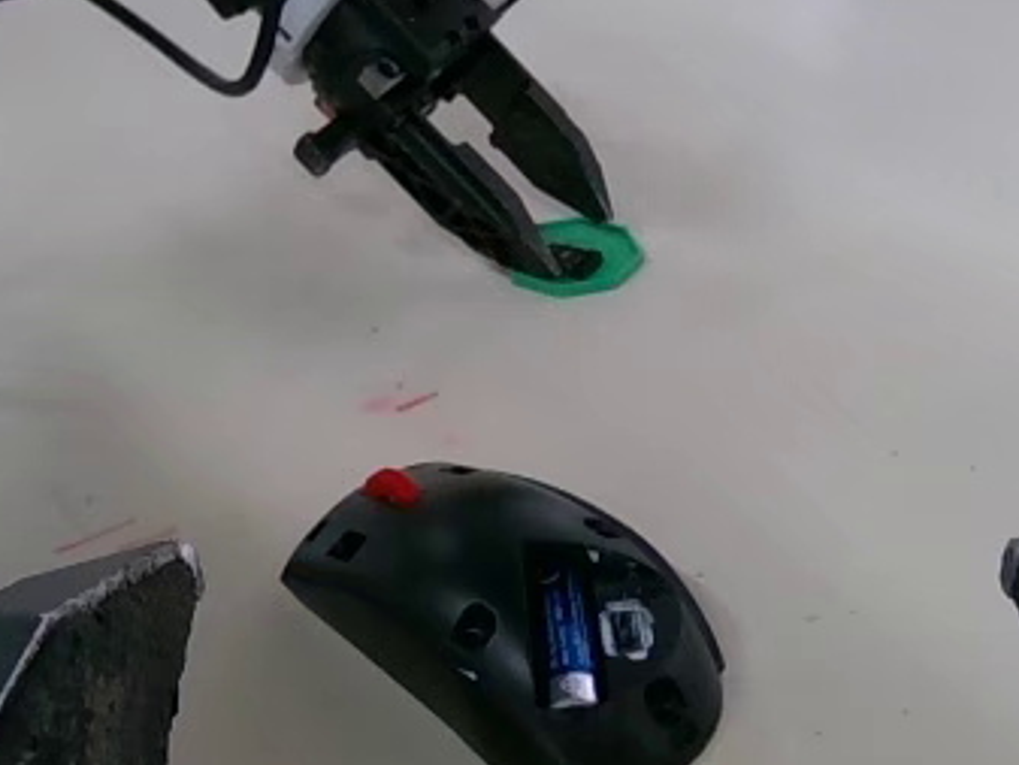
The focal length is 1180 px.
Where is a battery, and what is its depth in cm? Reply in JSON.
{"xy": [569, 687], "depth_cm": 23.9}
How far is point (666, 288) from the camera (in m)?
0.39
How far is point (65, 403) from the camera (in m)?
0.37
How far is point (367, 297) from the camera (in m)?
0.40
